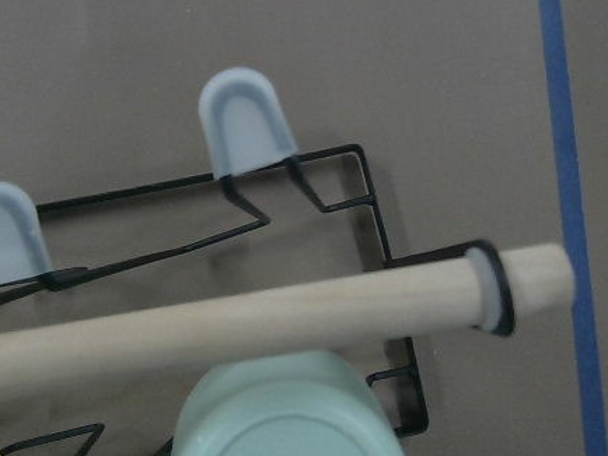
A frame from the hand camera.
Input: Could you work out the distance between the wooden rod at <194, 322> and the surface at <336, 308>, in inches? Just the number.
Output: 1.1
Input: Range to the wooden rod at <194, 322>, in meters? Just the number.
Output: 0.131
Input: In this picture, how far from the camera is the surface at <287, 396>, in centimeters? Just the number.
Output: 15.5
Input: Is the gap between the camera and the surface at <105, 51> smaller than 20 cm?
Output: No.
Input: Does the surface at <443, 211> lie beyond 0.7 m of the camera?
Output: No.
